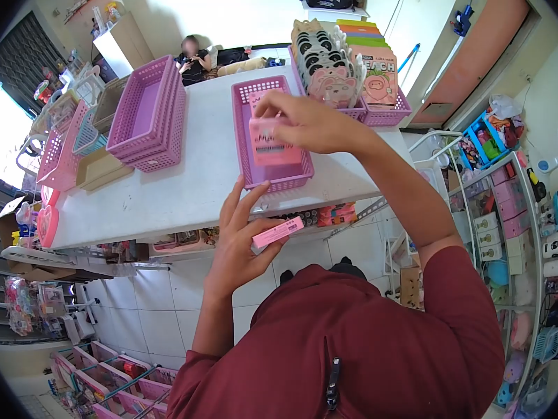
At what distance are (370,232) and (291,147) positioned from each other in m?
1.273

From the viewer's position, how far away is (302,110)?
24.8cm

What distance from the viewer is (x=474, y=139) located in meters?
1.279

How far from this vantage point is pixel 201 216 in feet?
1.318

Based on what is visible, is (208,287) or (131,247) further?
(131,247)

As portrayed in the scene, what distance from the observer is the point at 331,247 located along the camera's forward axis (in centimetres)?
148.4

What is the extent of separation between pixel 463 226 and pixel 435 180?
39.7cm

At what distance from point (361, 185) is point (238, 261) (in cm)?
27.0

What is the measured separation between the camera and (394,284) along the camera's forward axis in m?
1.237

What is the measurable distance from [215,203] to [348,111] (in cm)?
32.2

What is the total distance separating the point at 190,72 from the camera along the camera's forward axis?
174.2 centimetres

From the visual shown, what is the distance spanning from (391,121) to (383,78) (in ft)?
0.337

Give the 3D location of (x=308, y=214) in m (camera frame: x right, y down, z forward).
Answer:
(0.110, 0.018, 0.786)

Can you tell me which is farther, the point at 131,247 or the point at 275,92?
the point at 131,247

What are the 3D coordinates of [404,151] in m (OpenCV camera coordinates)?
(0.301, -0.138, 0.437)

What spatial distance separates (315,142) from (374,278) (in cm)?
138.2

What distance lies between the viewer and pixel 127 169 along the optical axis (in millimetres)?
429

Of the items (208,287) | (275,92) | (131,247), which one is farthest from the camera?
(131,247)

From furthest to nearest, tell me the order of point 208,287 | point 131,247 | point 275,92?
1. point 131,247
2. point 208,287
3. point 275,92

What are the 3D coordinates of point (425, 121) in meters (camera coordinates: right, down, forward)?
(1.287, -0.775, 1.452)

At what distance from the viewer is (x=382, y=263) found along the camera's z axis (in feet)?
4.418

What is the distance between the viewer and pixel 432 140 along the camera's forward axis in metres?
1.608

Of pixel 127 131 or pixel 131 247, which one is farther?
pixel 131 247
